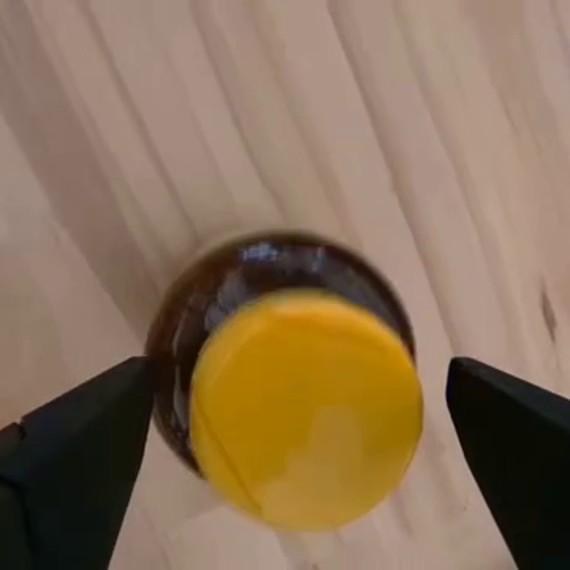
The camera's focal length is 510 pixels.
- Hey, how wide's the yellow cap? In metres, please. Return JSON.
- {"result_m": 0.047}
